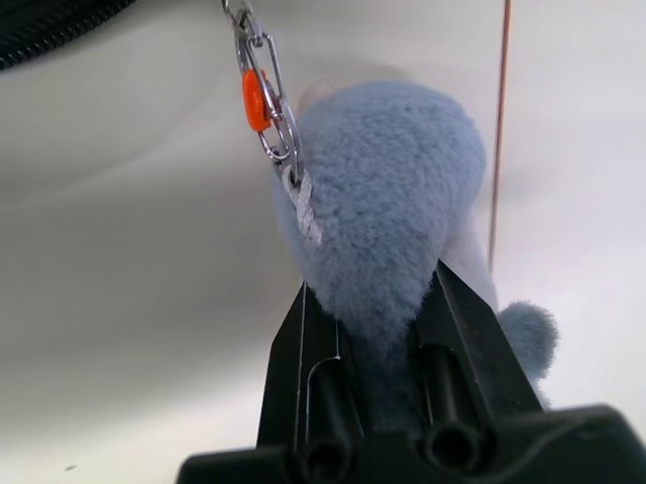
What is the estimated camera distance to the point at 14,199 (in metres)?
0.090

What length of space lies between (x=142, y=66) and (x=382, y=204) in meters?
0.068

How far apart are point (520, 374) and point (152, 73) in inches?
3.84

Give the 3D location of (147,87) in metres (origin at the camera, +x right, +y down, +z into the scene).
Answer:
(-0.040, -0.037, 0.094)

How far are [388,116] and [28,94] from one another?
0.077 m

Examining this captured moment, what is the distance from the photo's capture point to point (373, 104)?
0.071m

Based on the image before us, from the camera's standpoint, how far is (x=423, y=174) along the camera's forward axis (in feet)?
0.219

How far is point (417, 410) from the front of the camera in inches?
2.51

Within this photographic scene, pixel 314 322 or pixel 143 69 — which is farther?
pixel 143 69

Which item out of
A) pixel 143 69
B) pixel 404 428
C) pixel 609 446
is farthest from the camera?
pixel 143 69

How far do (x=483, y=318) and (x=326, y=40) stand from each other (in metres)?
0.074

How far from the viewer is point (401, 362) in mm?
64

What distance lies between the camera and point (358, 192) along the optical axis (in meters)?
0.065

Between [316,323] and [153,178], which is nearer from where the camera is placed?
[316,323]

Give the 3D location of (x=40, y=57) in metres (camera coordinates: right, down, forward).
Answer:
(-0.060, -0.040, 0.085)

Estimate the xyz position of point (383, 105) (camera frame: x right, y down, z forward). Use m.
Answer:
(0.012, -0.024, 0.071)

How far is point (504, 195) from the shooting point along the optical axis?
0.172m

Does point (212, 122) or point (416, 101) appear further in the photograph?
point (212, 122)

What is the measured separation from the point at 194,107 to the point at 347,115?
0.043m

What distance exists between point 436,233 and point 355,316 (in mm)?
19

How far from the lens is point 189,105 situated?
0.313ft

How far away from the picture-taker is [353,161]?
67 millimetres

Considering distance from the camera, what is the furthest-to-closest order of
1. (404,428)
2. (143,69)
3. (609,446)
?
(143,69) → (404,428) → (609,446)
